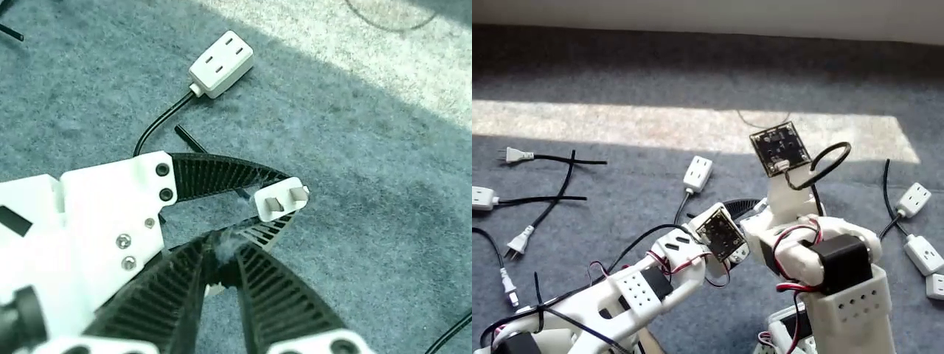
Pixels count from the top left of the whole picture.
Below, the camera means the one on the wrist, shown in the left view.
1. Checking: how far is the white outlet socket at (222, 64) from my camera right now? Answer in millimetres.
That's 265 millimetres.
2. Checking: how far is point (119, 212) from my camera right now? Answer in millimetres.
That's 132 millimetres.
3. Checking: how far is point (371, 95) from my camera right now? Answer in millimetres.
That's 285 millimetres.
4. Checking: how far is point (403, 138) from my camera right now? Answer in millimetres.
That's 281 millimetres.
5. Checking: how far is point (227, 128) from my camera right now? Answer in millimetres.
That's 279 millimetres.
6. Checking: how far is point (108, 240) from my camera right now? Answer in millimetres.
That's 128 millimetres.
